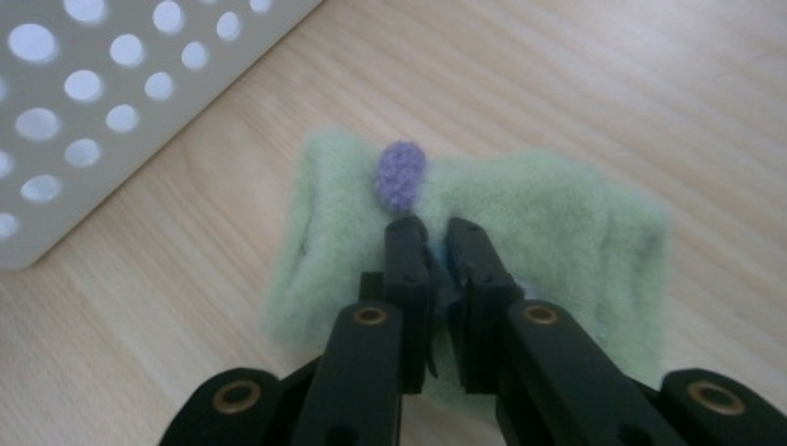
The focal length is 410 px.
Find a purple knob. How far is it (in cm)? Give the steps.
Pixel: (399, 171)
Edge pixels: (375, 168), (419, 183)
Span in the image = √((419 − 375)² + (183 − 168)²) = 46 px
Actual span ≈ 1.4 cm
Depth = focal length × actual span / span in the image = 410 × 1.4 / 46 = 12.5 cm
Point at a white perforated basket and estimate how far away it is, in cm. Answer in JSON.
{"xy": [91, 112], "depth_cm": 11.1}
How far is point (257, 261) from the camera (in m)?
0.132
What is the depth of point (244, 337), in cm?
12.4
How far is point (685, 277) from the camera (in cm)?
12.2
